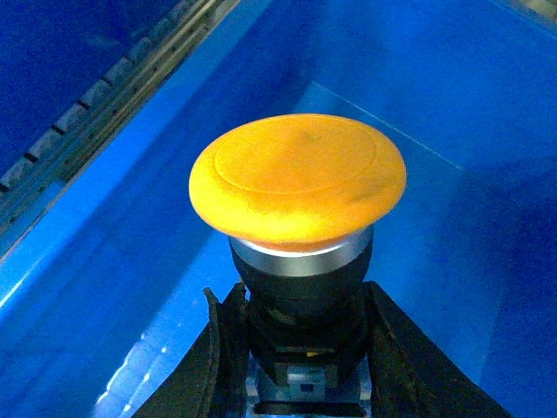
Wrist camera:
Need depth of the orange-yellow cap at <296, 180> from the camera.
6.5 cm
Let me know the depth of the point at <347, 372>.
8.3 cm
Which is nearer in depth, the point at <423, 397> or the point at <507, 137>?
the point at <423, 397>
does the point at <483, 274> sit further than 94 cm away from the lens
True or false?
false
What's the distance to the point at <59, 321> from the camera position?
18.9 cm
